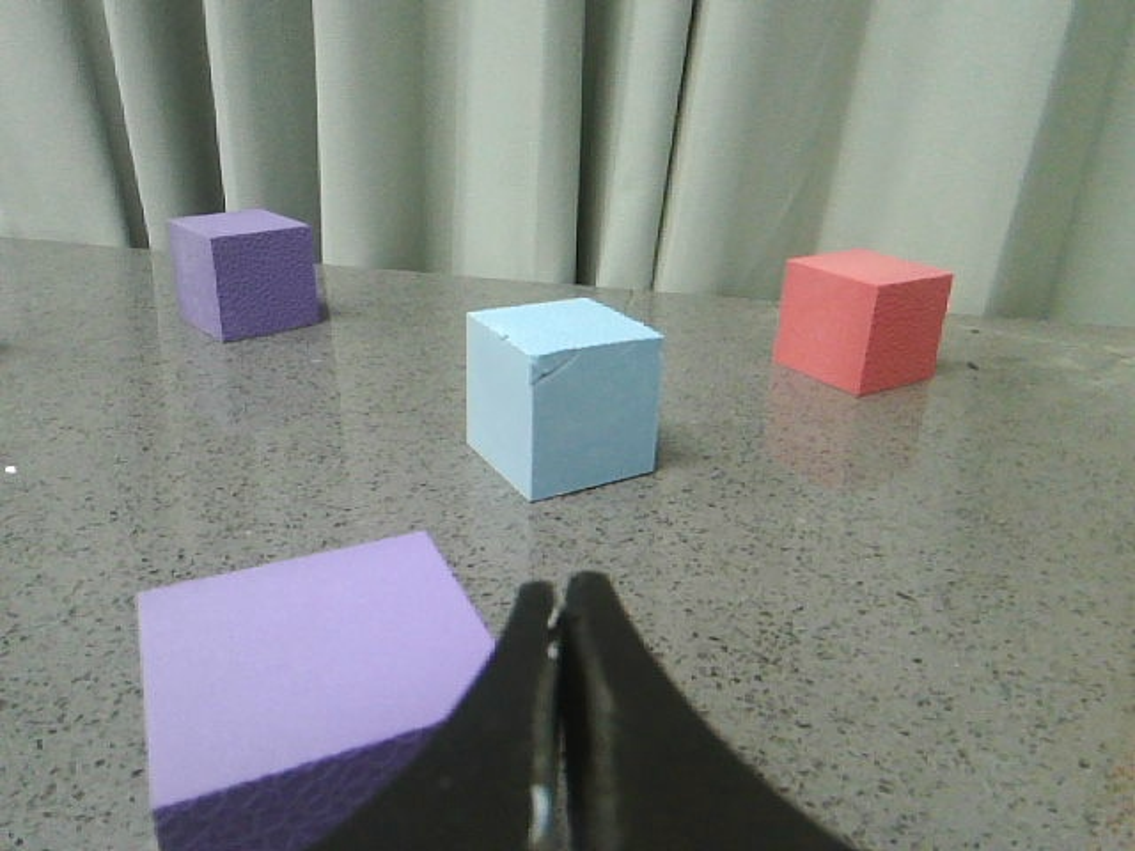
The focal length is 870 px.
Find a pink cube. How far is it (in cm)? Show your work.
Location: (861, 311)
Opposite edges: (780, 307), (939, 337)
Apparent span = √((939 − 780)² + (337 − 307)²) = 162 px
Real span ≈ 8.3 cm
Depth = focal length × real span / apparent span = 870 × 8.3 / 162 = 44.6 cm
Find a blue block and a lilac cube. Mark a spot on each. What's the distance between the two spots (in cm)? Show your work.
Blue block: at (561, 373), depth ≈ 32.7 cm
Lilac cube: at (245, 261), depth ≈ 48.6 cm
Gap across the image ≈ 18.8 cm
Depth gap = 48.6 − 32.7 = 15.9 cm
Distance = √(gap across the image² + depth gap²) = √(18.8² + 15.9²) = 24.6 cm
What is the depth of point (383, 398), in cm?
42.9
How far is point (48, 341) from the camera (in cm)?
48.6
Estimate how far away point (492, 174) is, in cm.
63.8
